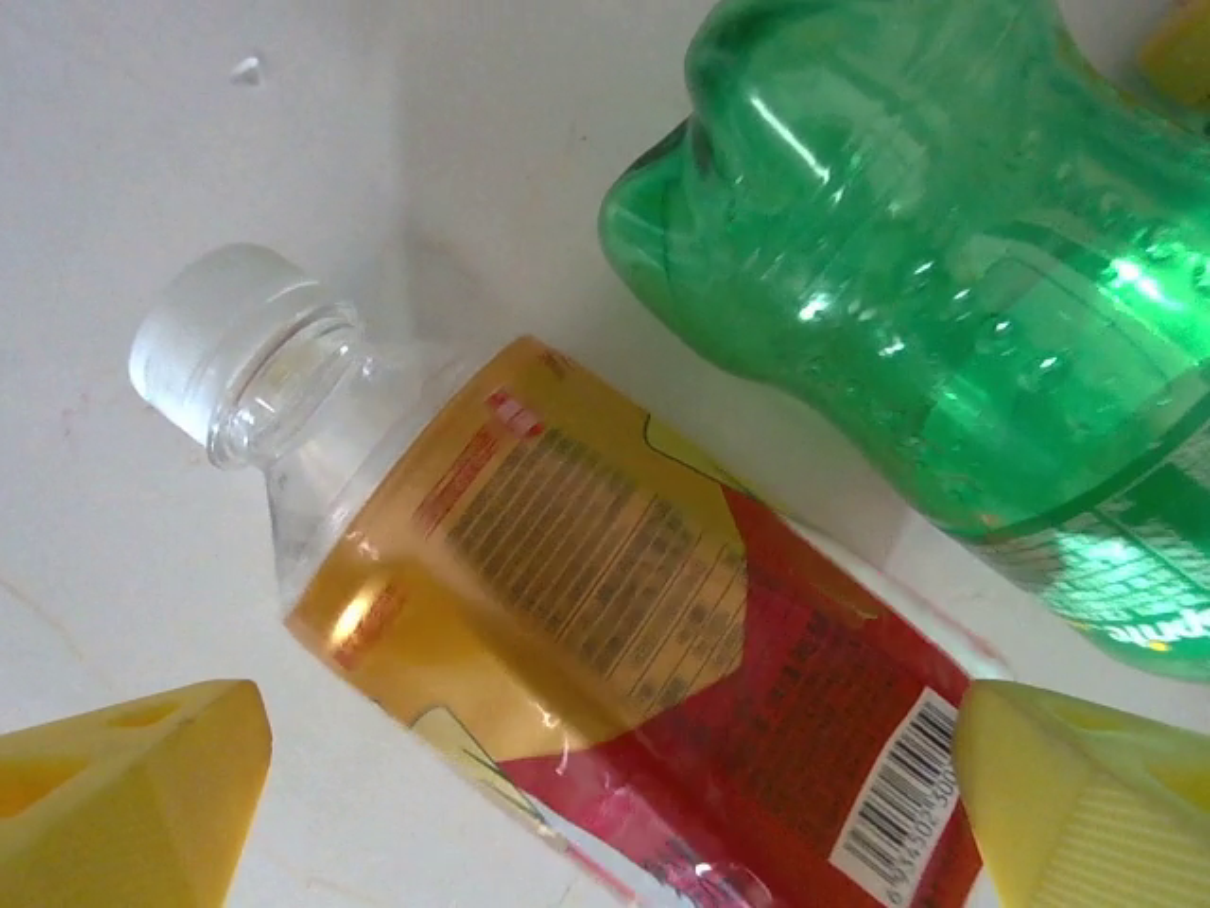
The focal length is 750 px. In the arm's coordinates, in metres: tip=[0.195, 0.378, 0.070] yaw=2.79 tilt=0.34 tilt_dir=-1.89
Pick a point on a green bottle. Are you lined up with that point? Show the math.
Green bottle: at (910, 218)
Spot straight below the gripper: (612, 719)
Offset right in the image ~ 0.036 m
Offset up in the image ~ 0.062 m
Image right, in the arm's axes = (cos(yaw), sin(yaw)) = (cos(2.79), sin(2.79)) = (-0.939, 0.344)
Image up, in the arm's axes = (-sin(yaw), cos(yaw)) = (-0.344, -0.939)
Move = offset right * image right + offset up * image up = 0.036 * (-0.939, 0.344) + 0.062 * (-0.344, -0.939) = (-0.055, -0.046) m
New position = tip + move = (0.195, 0.378) + (-0.055, -0.046) = (0.140, 0.332) m
Length of the move = sqrt((-0.055)**2 + (-0.046)**2) = 0.072 m
Lined up (within 0.02 m)? 0.072 >= 0.02, so no
